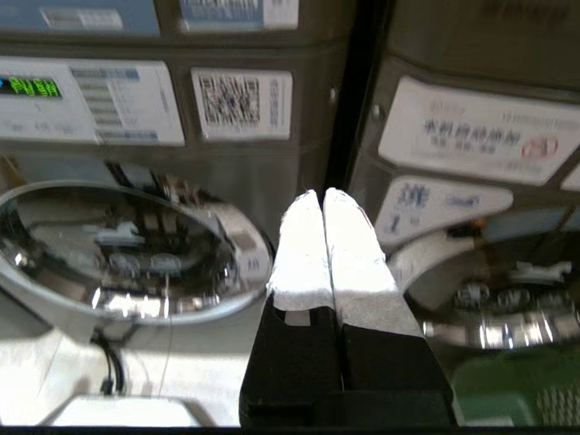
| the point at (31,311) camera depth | 105.5 cm. |
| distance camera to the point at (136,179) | 51.9 cm. |
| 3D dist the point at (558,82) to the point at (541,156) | 9.3 cm. |
